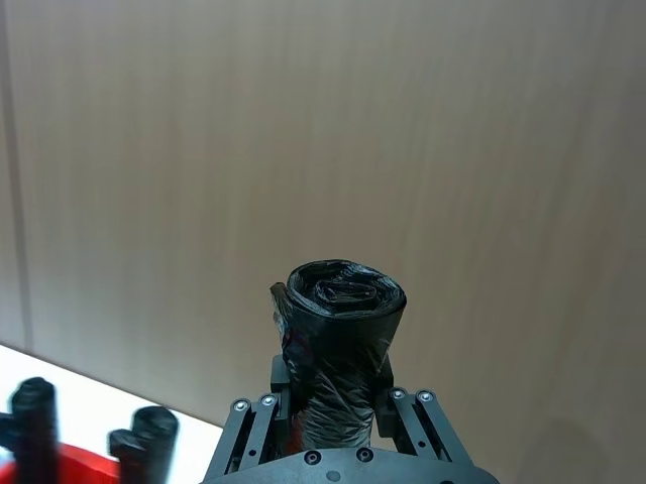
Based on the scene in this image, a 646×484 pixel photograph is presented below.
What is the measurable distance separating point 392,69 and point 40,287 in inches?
23.31

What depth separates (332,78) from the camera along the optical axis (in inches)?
15.74

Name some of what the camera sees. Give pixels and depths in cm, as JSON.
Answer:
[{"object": "black cylinder", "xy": [341, 347], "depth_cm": 12.8}]

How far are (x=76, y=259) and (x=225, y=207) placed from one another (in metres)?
0.264

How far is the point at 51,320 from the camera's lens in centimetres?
61.0

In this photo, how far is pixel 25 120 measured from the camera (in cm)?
53.3

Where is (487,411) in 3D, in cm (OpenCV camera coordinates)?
(18.2, 18.6, 43.4)

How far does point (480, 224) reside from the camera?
390 millimetres

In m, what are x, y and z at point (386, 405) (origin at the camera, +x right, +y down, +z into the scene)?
(0.023, 0.057, 0.139)

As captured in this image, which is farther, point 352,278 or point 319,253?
point 319,253

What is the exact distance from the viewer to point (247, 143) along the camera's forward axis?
17.54 inches

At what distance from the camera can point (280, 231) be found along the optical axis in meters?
0.458

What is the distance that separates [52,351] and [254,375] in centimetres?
35.6

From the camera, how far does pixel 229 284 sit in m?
0.496

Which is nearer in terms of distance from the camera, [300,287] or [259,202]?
[300,287]

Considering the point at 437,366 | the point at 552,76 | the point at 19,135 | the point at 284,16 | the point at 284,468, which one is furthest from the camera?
the point at 19,135

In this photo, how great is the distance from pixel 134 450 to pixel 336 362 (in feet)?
0.891

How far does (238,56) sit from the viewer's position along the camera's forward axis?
425 millimetres
